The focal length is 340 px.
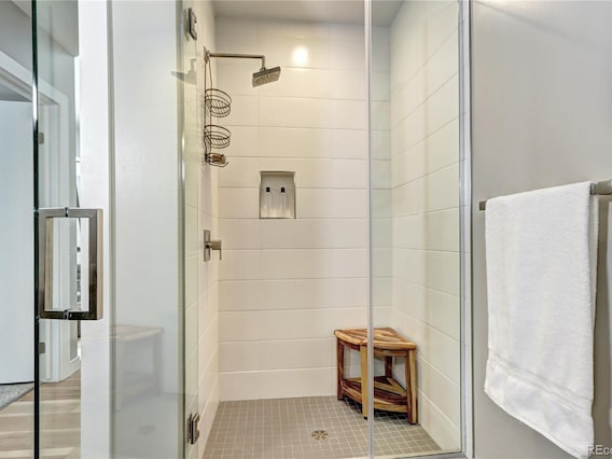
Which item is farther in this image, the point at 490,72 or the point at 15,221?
the point at 15,221

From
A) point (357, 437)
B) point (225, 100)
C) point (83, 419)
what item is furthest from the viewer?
point (225, 100)

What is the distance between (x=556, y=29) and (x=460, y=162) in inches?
22.3

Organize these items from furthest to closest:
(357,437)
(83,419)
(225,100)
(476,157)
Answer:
(225,100), (357,437), (476,157), (83,419)

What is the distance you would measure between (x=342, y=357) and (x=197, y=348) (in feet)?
3.34

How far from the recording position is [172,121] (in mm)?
1213

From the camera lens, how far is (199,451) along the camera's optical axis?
1.51 meters

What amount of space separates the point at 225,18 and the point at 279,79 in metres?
0.52

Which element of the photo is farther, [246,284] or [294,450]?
[246,284]

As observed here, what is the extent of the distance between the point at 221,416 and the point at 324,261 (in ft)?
3.72

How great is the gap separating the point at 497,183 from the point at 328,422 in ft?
5.00

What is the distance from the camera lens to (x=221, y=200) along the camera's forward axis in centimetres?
228

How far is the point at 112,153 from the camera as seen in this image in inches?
39.0

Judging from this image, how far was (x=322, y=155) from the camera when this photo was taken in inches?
92.5

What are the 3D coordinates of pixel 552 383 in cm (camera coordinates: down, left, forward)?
(40, -64, 87)

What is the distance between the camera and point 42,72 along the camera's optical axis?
0.81 m

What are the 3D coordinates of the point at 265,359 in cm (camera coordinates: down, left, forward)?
(87, 27, 227)

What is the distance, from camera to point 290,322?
231cm

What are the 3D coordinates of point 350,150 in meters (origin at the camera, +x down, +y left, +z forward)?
(-0.56, -0.32, 2.37)

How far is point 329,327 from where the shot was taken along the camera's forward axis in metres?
2.34

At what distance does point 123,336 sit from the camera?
102 centimetres

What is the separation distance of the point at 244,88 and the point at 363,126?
2.82ft

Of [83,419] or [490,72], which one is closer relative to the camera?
[83,419]
